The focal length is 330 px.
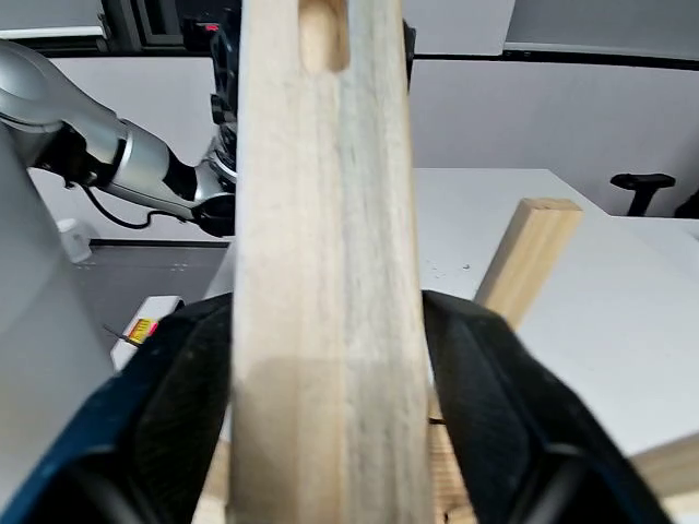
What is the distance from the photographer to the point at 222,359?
0.254 feet

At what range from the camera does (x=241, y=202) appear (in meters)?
0.080

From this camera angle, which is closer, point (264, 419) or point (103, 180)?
point (264, 419)

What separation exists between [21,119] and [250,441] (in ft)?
1.084

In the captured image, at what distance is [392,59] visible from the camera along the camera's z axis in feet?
0.283

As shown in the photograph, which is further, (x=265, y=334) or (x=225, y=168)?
(x=225, y=168)

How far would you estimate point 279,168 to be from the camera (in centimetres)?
8.0

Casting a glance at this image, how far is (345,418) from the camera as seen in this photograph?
0.229 feet

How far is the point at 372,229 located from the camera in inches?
3.12

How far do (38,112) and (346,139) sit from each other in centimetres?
31.5

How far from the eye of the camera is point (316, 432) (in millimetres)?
69

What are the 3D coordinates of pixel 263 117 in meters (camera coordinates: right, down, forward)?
(-0.020, -0.040, 0.082)

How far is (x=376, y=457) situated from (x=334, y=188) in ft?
0.199

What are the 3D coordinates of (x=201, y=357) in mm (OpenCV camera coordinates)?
(-30, 16, 70)

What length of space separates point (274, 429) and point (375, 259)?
0.141 feet

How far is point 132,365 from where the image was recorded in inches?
2.38

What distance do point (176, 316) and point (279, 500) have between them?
43 millimetres

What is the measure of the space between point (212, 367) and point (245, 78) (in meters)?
0.072

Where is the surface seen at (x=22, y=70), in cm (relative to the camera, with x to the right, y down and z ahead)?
(-24.7, -16.2, 24.6)

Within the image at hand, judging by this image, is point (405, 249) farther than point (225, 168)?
No

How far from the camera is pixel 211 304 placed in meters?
0.080
